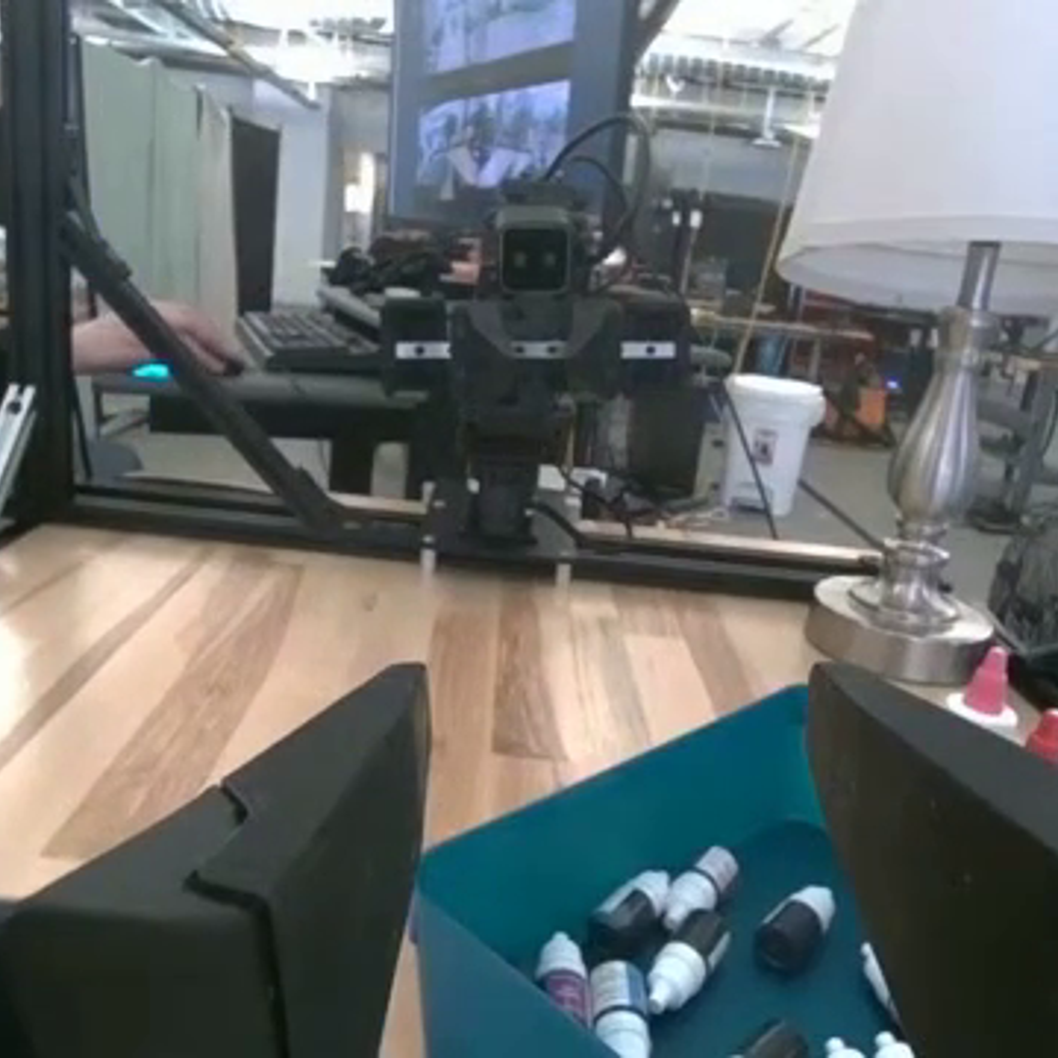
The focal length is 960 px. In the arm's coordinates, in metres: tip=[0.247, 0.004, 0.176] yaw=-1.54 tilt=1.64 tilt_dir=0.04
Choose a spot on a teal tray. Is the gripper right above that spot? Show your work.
Teal tray: at (515, 880)
Going straight down, the gripper lands: below the picture
Gap right in the picture ≈ 0.014 m
Gap up in the picture ≈ 0.182 m
Picture right, in the arm's axes = (cos(yaw), sin(yaw)) = (cos(-1.54), sin(-1.54)) = (0.031, -1.000)
Picture up, in the arm's axes = (-sin(yaw), cos(yaw)) = (1.000, 0.031)
Move = gap right × picture right + gap up × picture up = 0.014 × (0.031, -1.000) + 0.182 × (1.000, 0.031) = (0.182, -0.008) m
Goal = tip + move = (0.247, 0.004) + (0.182, -0.008) = (0.429, -0.004) m
Length of the move = √(0.182² + (-0.008)²) = 0.182 m
Lined up (within 0.02 m)? 0.182 ≥ 0.02, so no
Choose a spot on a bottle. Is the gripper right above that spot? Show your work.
Bottle: at (792, 936)
Going straight down, the gripper lands: below the picture
Gap right in the picture ≈ 0.120 m
Gap up in the picture ≈ 0.197 m
Picture right, in the arm's axes = (cos(yaw), sin(yaw)) = (cos(-1.54), sin(-1.54)) = (0.031, -1.000)
Picture up, in the arm's axes = (-sin(yaw), cos(yaw)) = (1.000, 0.031)
Move = gap right × picture right + gap up × picture up = 0.120 × (0.031, -1.000) + 0.197 × (1.000, 0.031) = (0.201, -0.114) m
Goal = tip + move = (0.247, 0.004) + (0.201, -0.114) = (0.448, -0.110) m
Length of the move = √(0.201² + (-0.114)²) = 0.231 m
Lined up (within 0.02 m)? 0.231 ≥ 0.02, so no
